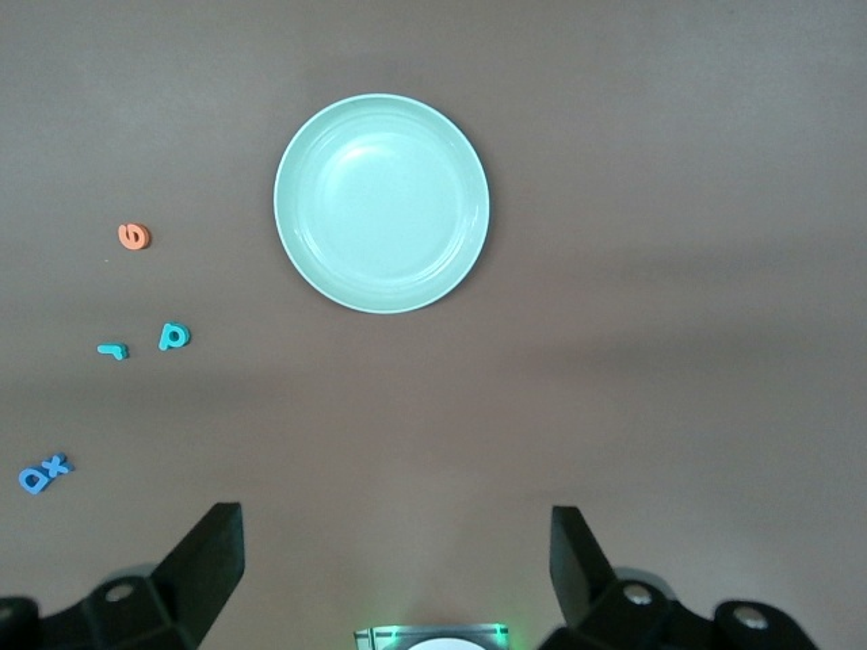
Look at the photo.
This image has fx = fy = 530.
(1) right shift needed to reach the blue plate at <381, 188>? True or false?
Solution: False.
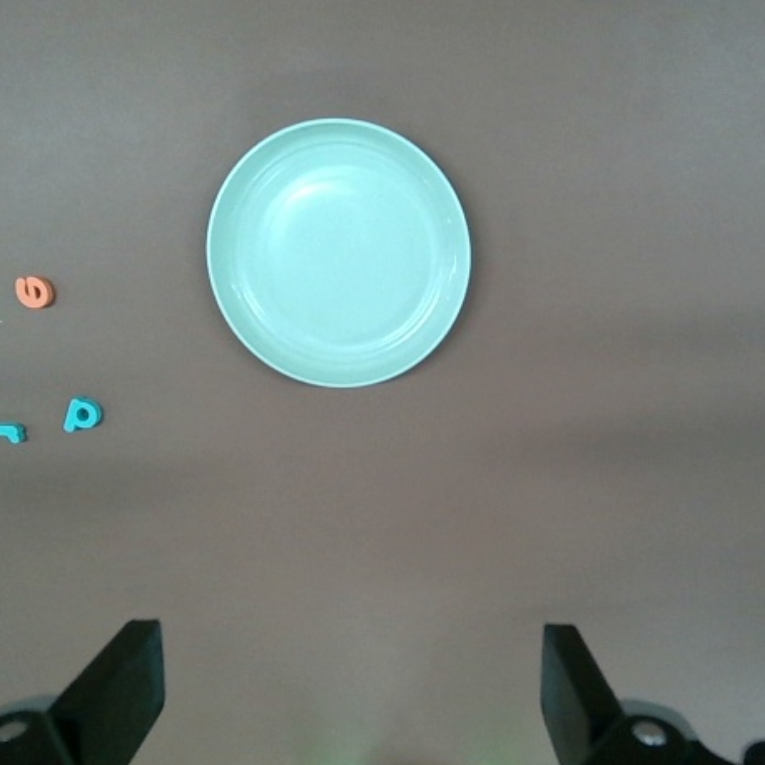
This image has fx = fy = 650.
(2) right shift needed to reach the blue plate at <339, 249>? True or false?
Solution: False.
